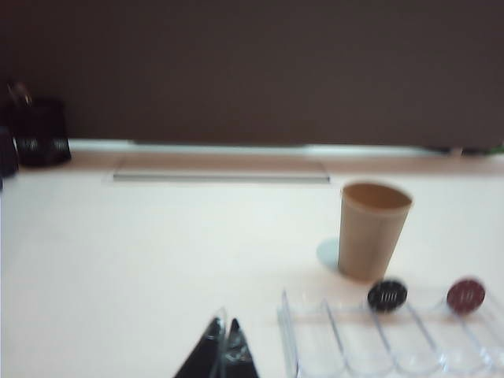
**Would you mind estimating how wide the red chip is in cm? Roughly is fine. Write numbers in words.**
four centimetres

**Would you mind estimating how wide the tan paper cup is in cm? Roughly is fine. Write numbers in words.**
six centimetres

**How long does the tan paper cup measure from end to end in cm? Roughly is fine. Write numbers in words.**
eleven centimetres

